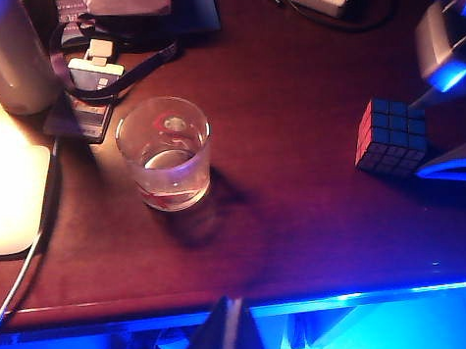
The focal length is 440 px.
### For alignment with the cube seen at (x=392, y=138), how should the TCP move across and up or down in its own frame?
12.3 centimeters to the right, 14.8 centimeters down

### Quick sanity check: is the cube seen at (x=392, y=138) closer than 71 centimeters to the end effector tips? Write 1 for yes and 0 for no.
1

